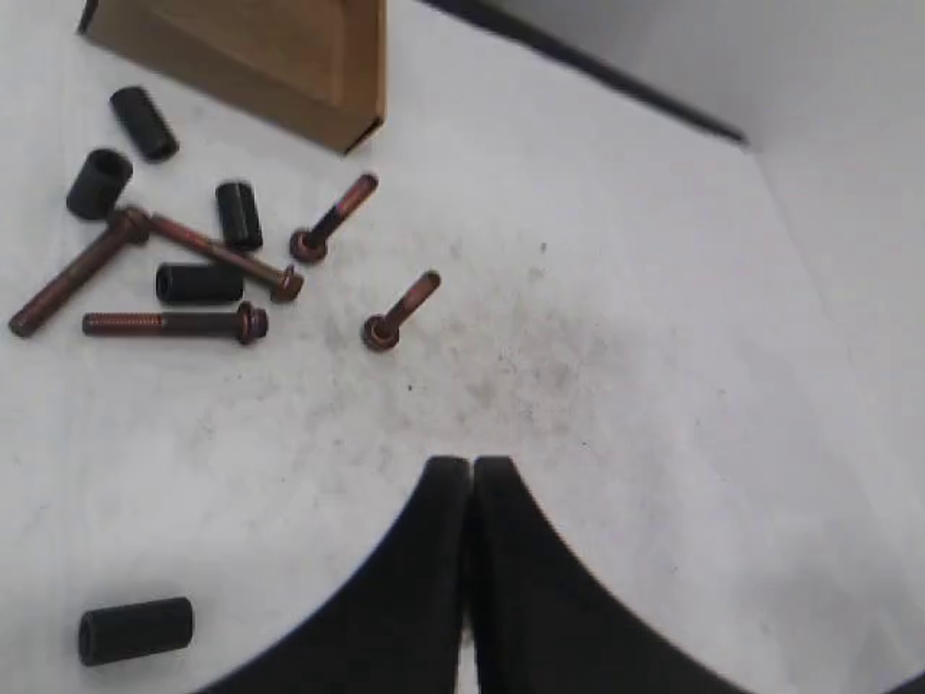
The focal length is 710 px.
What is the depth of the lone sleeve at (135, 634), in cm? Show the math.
Physical size ≈ 1.7 cm
Opposite edges: (131, 605), (139, 656)
Size in the image = √((139 − 131)² + (656 − 605)²) = 52 px
Depth = focal length × physical size / size in the image = 710 × 1.7 / 52 = 23.2 cm
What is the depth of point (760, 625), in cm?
49.1
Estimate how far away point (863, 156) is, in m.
0.806
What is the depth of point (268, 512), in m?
0.303
